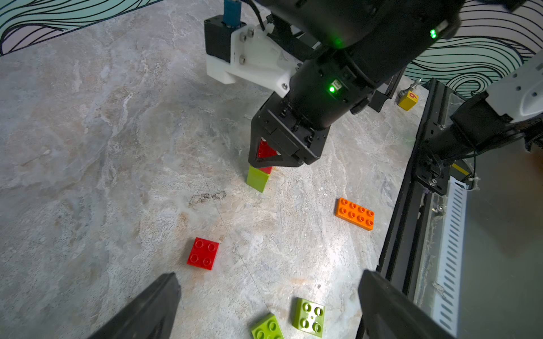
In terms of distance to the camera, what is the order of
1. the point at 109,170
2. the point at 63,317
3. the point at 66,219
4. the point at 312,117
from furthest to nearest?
the point at 109,170 → the point at 66,219 → the point at 63,317 → the point at 312,117

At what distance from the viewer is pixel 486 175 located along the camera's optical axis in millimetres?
440

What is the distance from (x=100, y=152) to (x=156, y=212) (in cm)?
13.1

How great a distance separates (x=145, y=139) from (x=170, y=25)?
0.32 m

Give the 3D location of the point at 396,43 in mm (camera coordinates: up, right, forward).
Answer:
(76, 81, 120)

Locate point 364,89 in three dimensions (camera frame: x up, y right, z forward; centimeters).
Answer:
(5.9, 7.4, 14.6)

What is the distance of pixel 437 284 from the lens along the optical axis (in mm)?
301

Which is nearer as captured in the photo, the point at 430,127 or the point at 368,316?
the point at 368,316

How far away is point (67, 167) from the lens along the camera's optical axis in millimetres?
276

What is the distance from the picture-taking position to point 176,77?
1.280 feet

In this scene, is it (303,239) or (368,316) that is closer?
(368,316)

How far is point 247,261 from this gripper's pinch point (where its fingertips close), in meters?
0.19

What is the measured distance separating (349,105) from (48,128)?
0.43m

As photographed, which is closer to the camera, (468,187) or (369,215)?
(369,215)

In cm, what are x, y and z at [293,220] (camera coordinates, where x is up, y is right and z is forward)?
(-7.1, 4.1, 30.4)

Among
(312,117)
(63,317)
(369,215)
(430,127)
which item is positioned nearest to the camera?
(312,117)

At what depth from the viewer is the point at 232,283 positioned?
253 millimetres

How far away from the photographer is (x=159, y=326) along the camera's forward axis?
80 millimetres

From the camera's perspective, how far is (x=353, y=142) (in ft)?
1.33

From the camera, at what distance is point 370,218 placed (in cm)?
32.3

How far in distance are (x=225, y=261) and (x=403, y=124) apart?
19.40 inches

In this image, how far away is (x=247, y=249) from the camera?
274 millimetres

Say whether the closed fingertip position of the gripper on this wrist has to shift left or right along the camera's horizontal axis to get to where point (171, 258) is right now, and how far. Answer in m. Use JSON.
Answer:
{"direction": "left", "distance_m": 0.128}

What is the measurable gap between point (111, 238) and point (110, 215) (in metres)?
0.03

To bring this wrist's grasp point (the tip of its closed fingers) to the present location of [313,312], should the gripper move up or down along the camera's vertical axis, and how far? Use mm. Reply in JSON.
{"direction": "down", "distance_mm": 118}

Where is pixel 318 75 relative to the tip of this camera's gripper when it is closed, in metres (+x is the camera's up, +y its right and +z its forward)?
(0.123, 0.040, 0.056)

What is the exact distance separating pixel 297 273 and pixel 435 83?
2.256 ft
